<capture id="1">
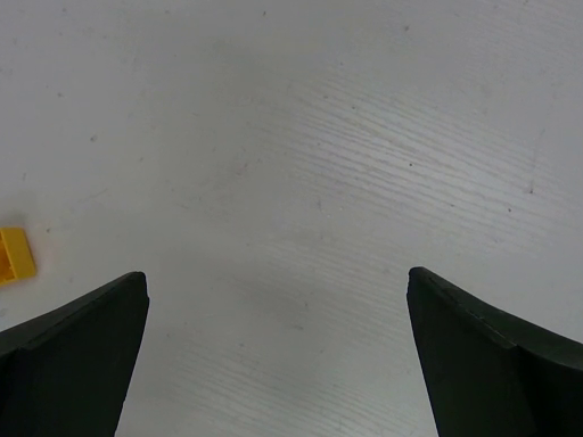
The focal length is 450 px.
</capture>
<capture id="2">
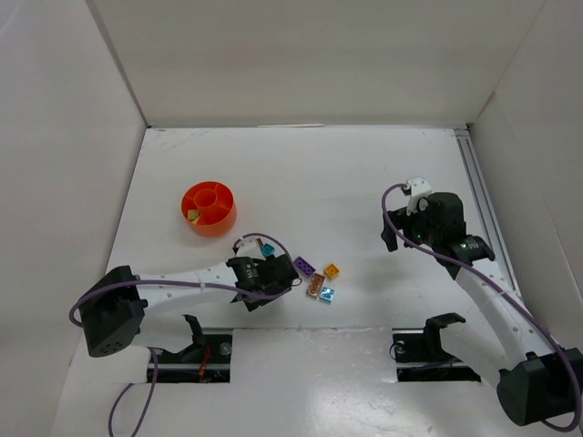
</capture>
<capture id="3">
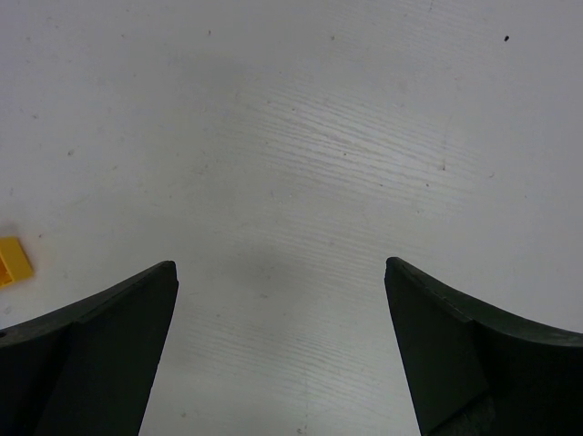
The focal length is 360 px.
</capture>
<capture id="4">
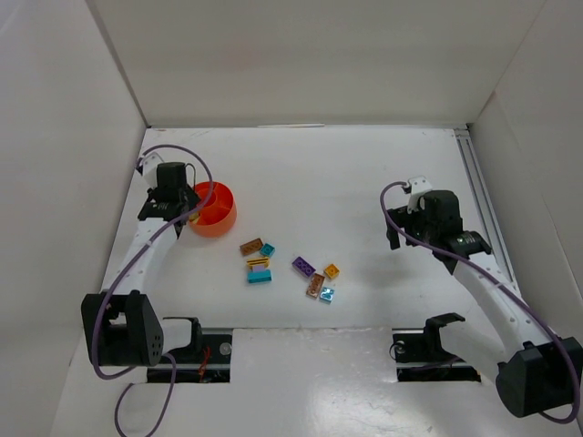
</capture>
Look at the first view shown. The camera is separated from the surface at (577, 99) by 26.8 cm.
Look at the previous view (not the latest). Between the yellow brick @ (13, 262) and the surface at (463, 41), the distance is 35.2 cm.
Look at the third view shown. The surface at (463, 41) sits 25.8 cm from the camera.
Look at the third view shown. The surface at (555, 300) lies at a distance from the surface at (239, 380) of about 25.0 cm.
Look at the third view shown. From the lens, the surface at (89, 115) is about 25.1 cm away.
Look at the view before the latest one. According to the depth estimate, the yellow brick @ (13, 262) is 24.2 cm from the camera.
